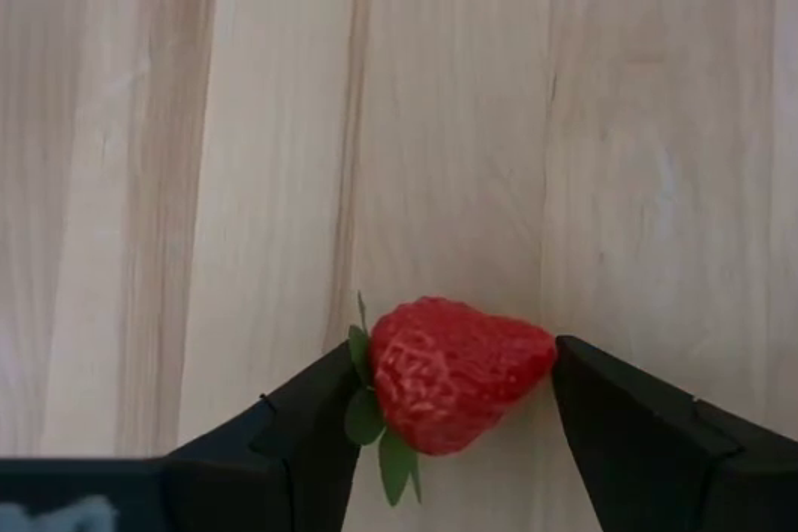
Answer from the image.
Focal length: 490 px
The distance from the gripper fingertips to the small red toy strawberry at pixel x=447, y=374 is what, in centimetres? 2
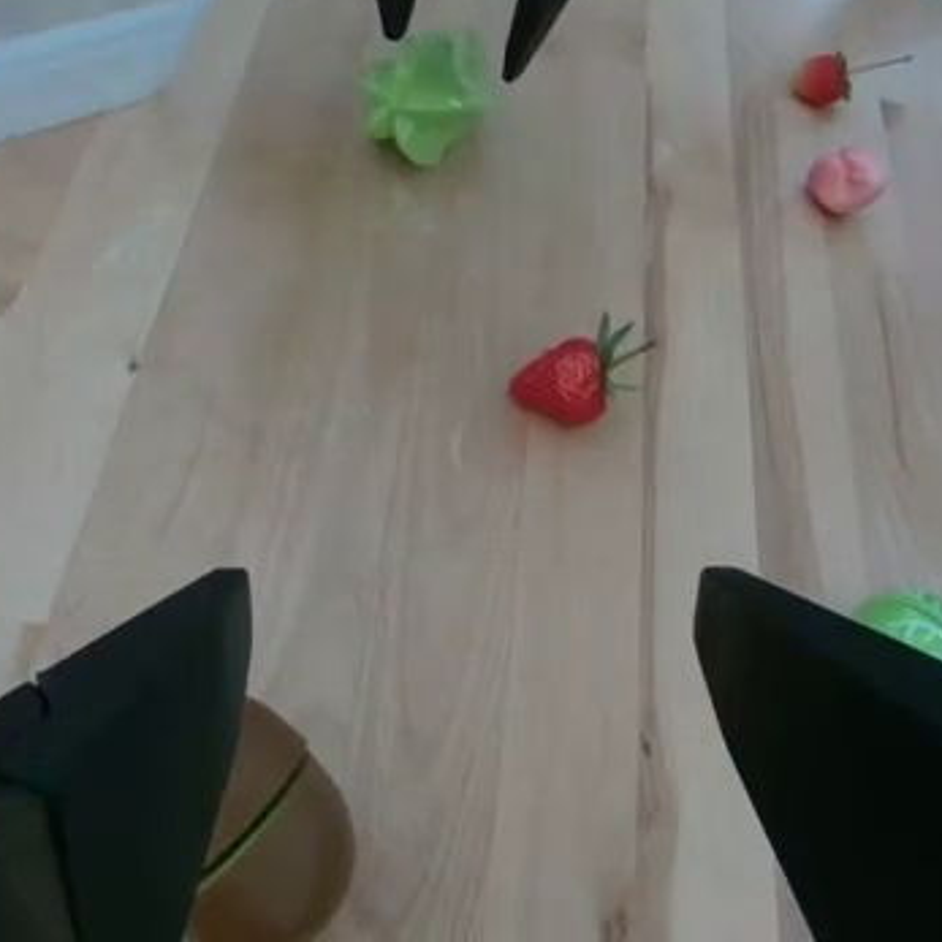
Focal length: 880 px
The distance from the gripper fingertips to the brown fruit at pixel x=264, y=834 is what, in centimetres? 12
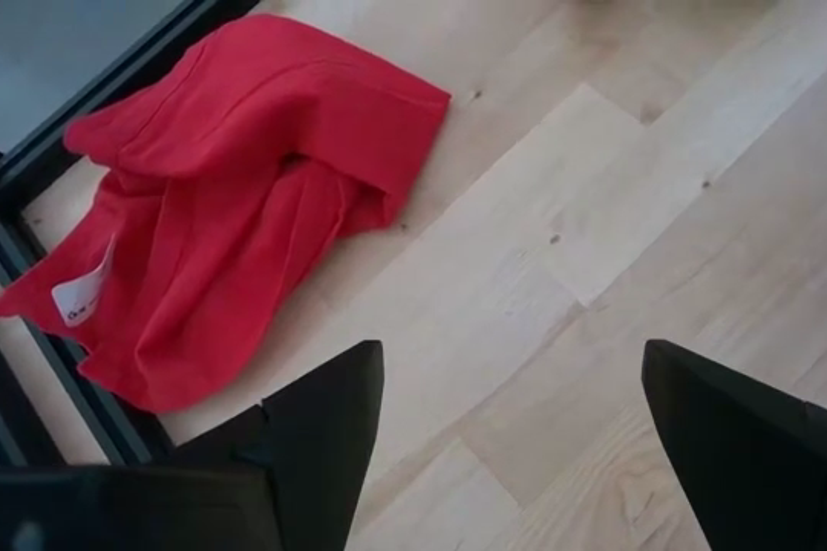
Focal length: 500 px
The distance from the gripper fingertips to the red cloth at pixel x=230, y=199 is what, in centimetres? 22
